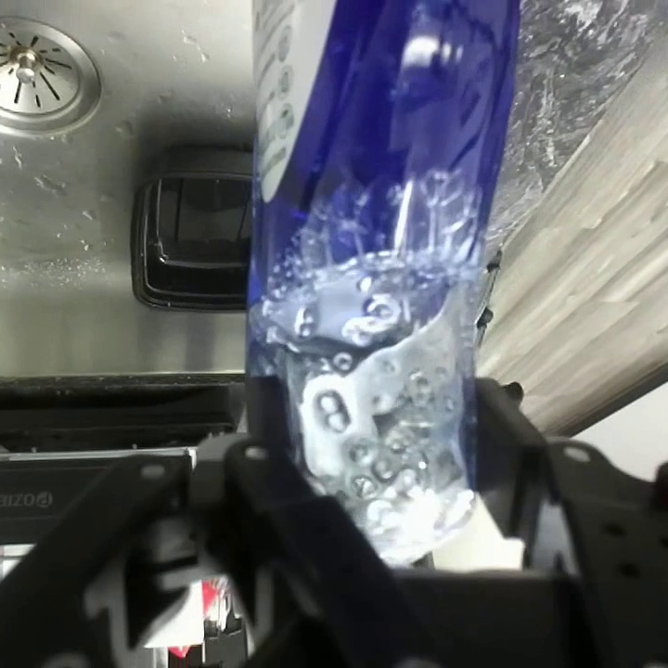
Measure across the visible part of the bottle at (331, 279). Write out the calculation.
True span ~ 5.4 cm
Edges: (250, 278), (477, 282)
Span in the image = sqrt((477 - 250)**2 + (282 - 278)**2) = 227 px
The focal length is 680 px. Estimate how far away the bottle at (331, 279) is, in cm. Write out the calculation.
Depth = focal length * true span / span in the image = 680 * 5.4 / 227 = 16.2 cm
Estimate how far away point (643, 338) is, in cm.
293.3
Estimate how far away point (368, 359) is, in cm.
15.4
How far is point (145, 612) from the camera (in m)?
0.115
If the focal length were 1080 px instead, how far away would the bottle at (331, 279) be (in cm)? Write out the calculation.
Depth = focal length * true span / span in the image = 1080 * 5.4 / 227 = 25.7 cm
